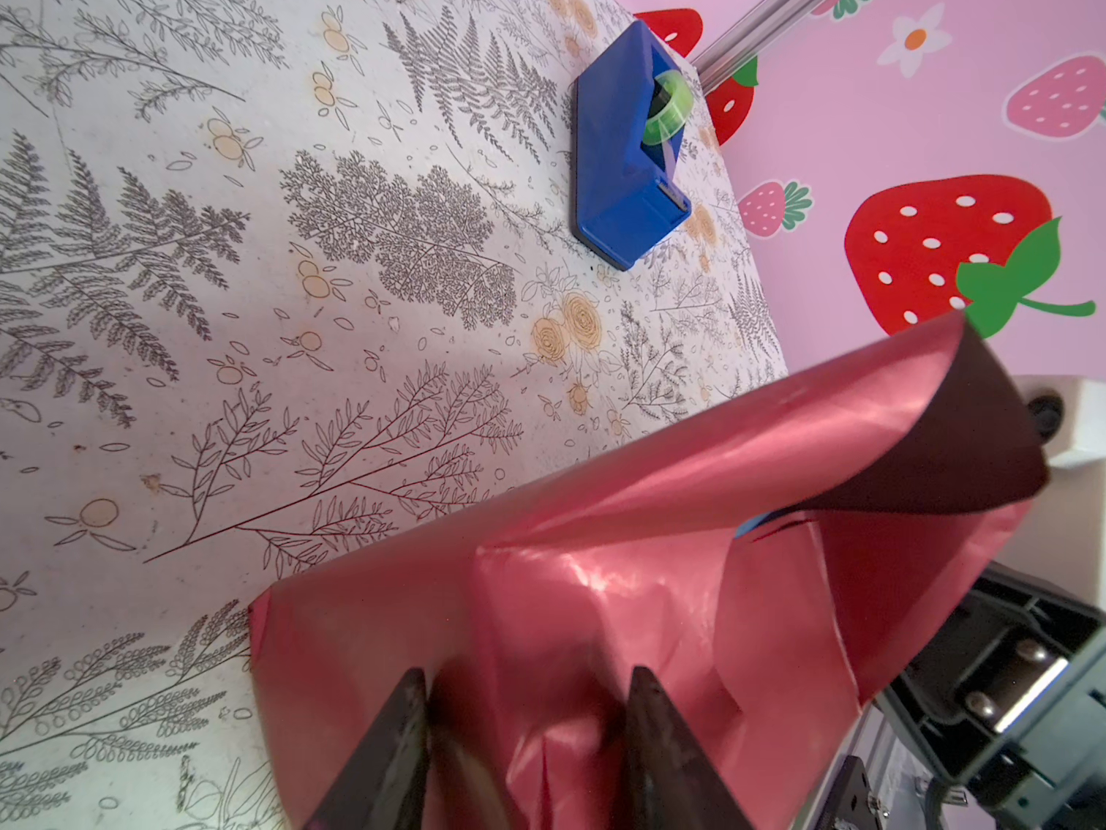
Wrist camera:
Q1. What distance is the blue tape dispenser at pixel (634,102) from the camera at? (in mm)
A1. 342mm.

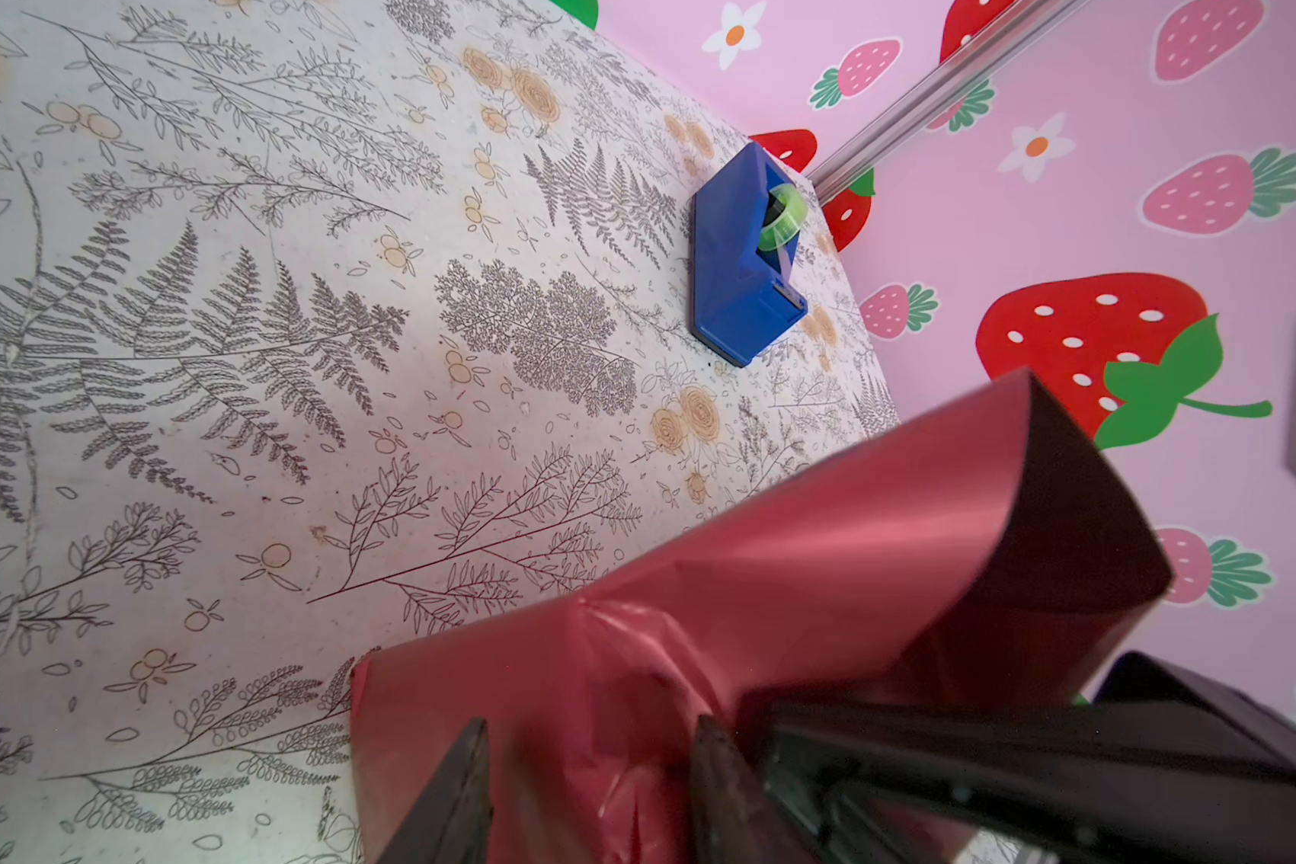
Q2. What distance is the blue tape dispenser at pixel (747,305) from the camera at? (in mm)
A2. 359mm.

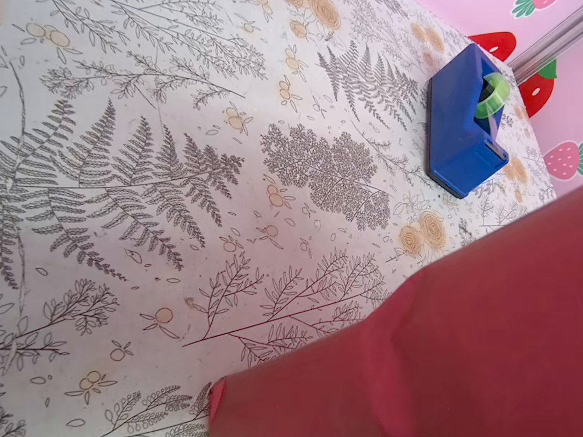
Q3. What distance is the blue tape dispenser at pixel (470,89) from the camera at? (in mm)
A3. 389mm.

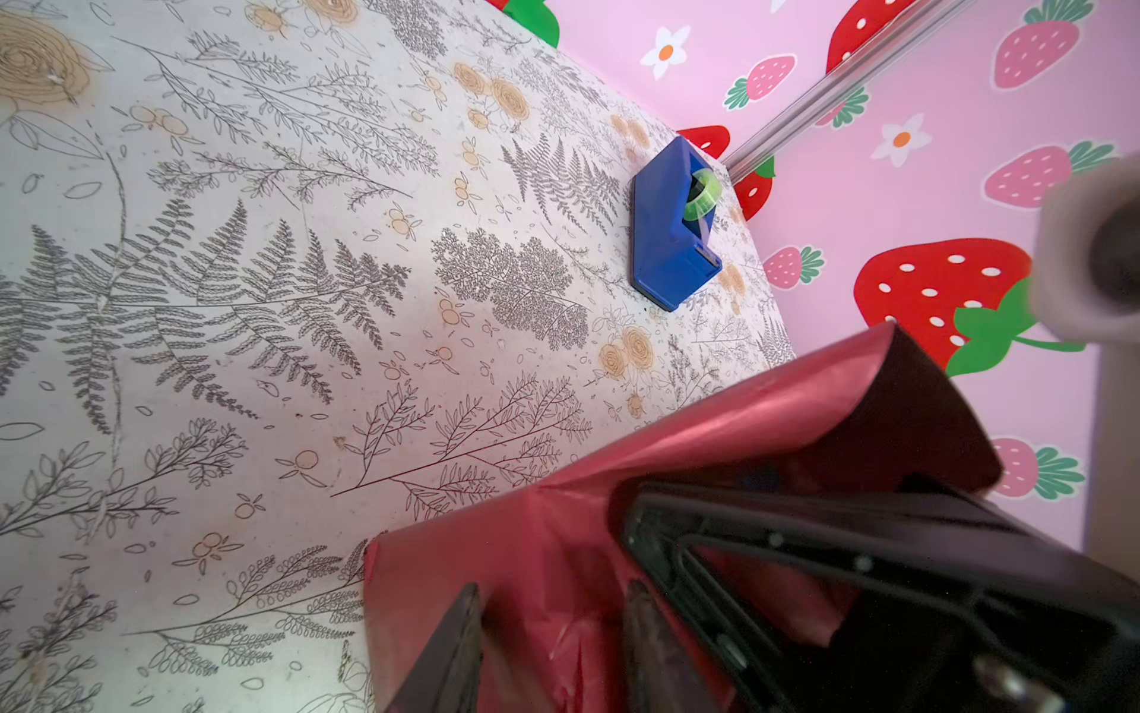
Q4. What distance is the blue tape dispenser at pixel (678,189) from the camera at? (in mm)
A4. 378mm.

